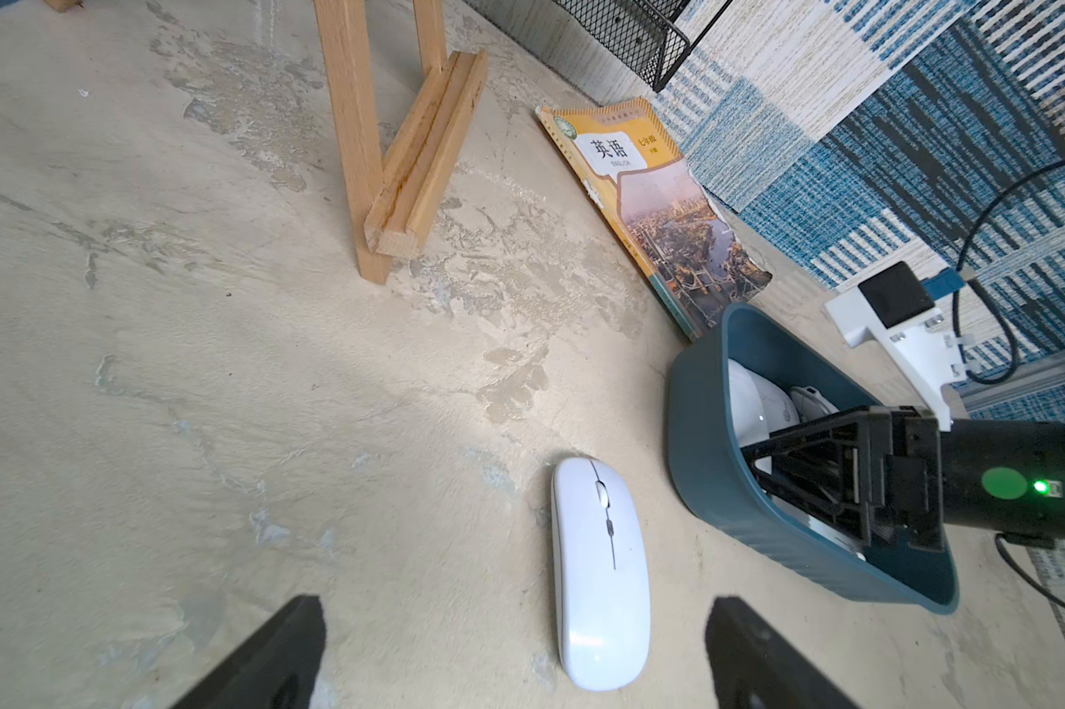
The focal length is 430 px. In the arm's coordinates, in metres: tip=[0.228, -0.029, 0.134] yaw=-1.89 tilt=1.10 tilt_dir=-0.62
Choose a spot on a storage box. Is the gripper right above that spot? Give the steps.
Storage box: at (705, 458)
Spot straight below the gripper: (383, 634)
Gap right in the image ≈ 0.175 m
Gap up in the image ≈ 0.091 m
Image right, in the arm's axes = (cos(yaw), sin(yaw)) = (cos(-1.89), sin(-1.89)) = (-0.314, -0.949)
Image up, in the arm's axes = (-sin(yaw), cos(yaw)) = (0.949, -0.314)
Move = gap right × image right + gap up × image up = 0.175 × (-0.314, -0.949) + 0.091 × (0.949, -0.314) = (0.031, -0.195) m
Target = tip + move = (0.228, -0.029) + (0.031, -0.195) = (0.259, -0.224) m
Distance to move = √(0.031² + (-0.195)²) = 0.197 m
Lined up (within 0.02 m)? 0.197 ≥ 0.02, so no
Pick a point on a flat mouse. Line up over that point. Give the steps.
Flat mouse: at (597, 571)
Spot straight below the gripper: (383, 634)
Gap right in the image ≈ 0.096 m
Gap up in the image ≈ 0.026 m
Image right, in the arm's axes = (cos(yaw), sin(yaw)) = (cos(-1.89), sin(-1.89)) = (-0.314, -0.949)
Image up, in the arm's axes = (-sin(yaw), cos(yaw)) = (0.949, -0.314)
Move = gap right × image right + gap up × image up = 0.096 × (-0.314, -0.949) + 0.026 × (0.949, -0.314) = (-0.005, -0.099) m
Target = tip + move = (0.228, -0.029) + (-0.005, -0.099) = (0.223, -0.128) m
Distance to move = √((-0.005)² + (-0.099)²) = 0.099 m
Already lined up (within 0.02 m)? 0.099 ≥ 0.02, so no
